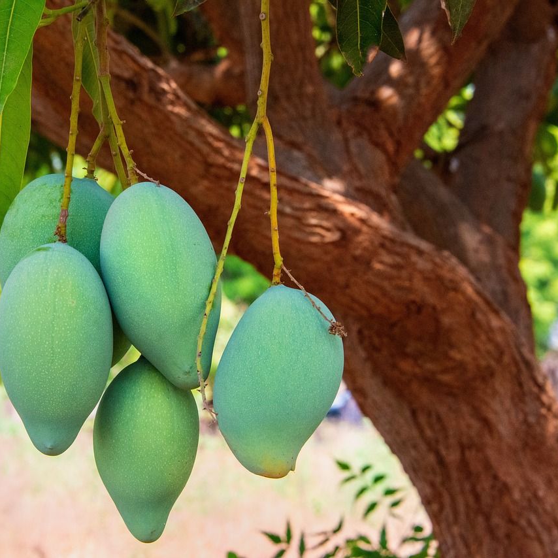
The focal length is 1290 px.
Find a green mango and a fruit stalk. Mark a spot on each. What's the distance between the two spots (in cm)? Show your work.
Green mango: pixel (54, 343), depth ≈ 72.7 cm
Fruit stalk: pixel (72, 133), depth ≈ 77.3 cm
Difference across the image ≈ 12.4 cm
Depth difference = 77.3 - 72.7 = 4.6 cm
Distance = √(difference across the image² + depth difference²) = √(12.4² + 4.6²) = 13.2 cm
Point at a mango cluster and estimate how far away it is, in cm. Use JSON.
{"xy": [162, 319], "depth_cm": 74.0}
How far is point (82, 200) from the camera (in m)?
0.816
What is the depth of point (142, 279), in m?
0.743
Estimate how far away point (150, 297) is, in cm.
74.1
